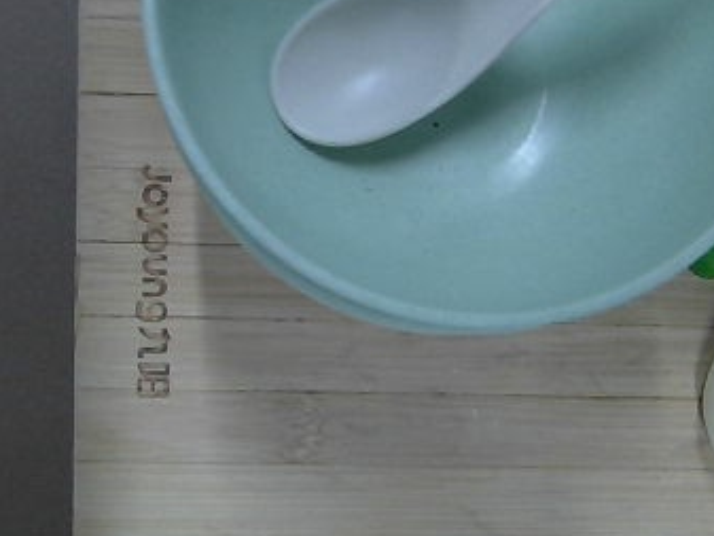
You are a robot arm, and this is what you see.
- From the camera, how far is the wooden board at (x=469, y=481)? Measure in centimetres.
- 30.4cm.
- From the camera, how far is the green bowl at (x=537, y=143)? Measure in centimetres.
- 24.9cm.
- From the camera, how far is pixel (x=477, y=238)? Measure in centimetres.
- 23.5cm.
- From the camera, how far is pixel (x=130, y=164)? Measure in centimetres.
- 29.4cm.
